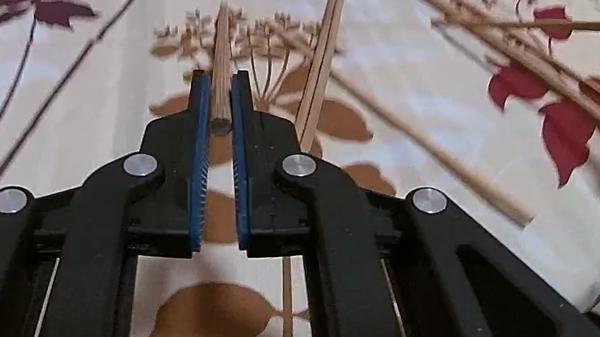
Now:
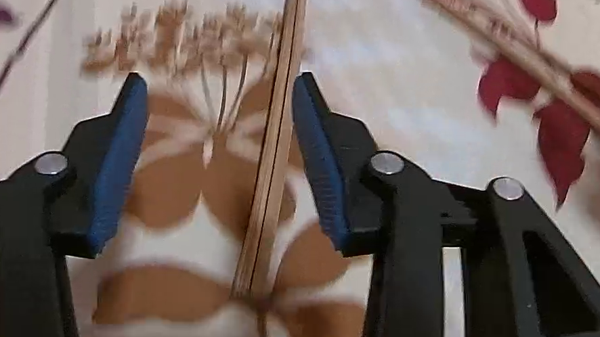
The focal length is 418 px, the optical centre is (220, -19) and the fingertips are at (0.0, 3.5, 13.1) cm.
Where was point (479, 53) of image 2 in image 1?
[492, 60]
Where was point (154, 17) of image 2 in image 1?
[214, 19]
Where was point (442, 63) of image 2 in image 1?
[458, 66]
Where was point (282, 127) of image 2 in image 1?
[313, 102]
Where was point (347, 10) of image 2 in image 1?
[377, 22]
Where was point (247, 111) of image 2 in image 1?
[286, 89]
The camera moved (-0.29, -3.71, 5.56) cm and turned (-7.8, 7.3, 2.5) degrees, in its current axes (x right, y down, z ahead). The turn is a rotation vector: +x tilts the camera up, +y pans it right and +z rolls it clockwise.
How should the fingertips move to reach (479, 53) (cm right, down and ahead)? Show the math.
Match in image 1: (492, 60)
Lens distortion: large, but it has little effect on this depth
With the camera's turn undone = (492, 60) rotated by (7.8, -7.3, -2.5) degrees = (420, -11)
Disparity in y = -11 − 53 = -64 px
Pixels from centre = -11 − (-19) = 8 px
Depth = (focal length × move down − pixels from centre × move ahead) ÷ disparity = (418 × (-3.71) − 8 × 5.56) ÷ (-64) = (-1550.78 − 44.48) ÷ (-64) = -1595.26 ÷ (-64) = 24.9 cm
Right of the camera ≈ 18.1 cm
Down from the camera ≈ 5.1 cm
Offset = (right, down, depth) − fingertips = (18.1, 5.1, 24.9) − (0.0, 3.5, 13.1) = (18.1, 1.6, 11.8) cm
Would closing now pinch that exact spot? no
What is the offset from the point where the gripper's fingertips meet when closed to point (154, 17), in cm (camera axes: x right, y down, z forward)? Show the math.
Match in image 1: (214, 19)
Lens distortion: small
With the camera's turn undone = (214, 19) rotated by (7.8, -7.3, -2.5) degrees = (161, -37)
Disparity in y = -37 − 17 = -54 px
Pixels from centre = -37 − (-19) = -18 px
Depth = (focal length × move down − pixels from centre × move ahead) ÷ disparity = (418 × (-3.71) − (-18) × 5.56) ÷ (-54) = (-1550.78 − (-100.08)) ÷ (-54) = -1450.7 ÷ (-54) = 26.9 cm
Right of the camera ≈ -4.4 cm
Down from the camera ≈ 2.4 cm
Offset = (right, down, depth) − fingertips = (-4.4, 2.4, 26.9) − (0.0, 3.5, 13.1) = (-4.4, -1.1, 13.8) cm
Would closing now pinch that exact spot? no
